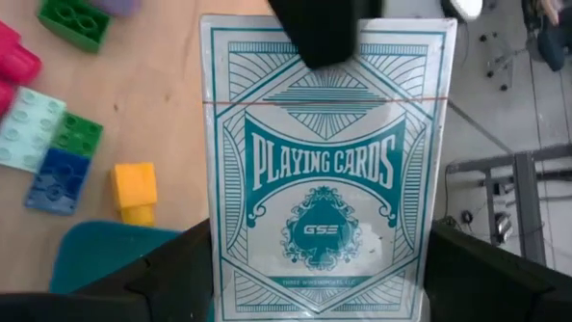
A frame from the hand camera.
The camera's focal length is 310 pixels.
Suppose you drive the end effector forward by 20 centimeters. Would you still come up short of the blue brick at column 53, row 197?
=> No.
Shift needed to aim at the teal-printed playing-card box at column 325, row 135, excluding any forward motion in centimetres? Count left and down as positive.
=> -0.1, -3.6
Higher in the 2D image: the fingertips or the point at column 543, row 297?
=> The fingertips.
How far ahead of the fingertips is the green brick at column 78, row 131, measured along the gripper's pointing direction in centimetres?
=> 15.8
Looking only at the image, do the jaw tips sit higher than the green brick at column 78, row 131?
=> No.
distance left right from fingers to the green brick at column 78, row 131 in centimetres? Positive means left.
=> 18.3
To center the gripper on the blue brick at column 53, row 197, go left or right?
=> left
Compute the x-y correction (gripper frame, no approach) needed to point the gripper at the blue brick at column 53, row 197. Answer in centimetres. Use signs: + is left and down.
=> 19.1, 4.5
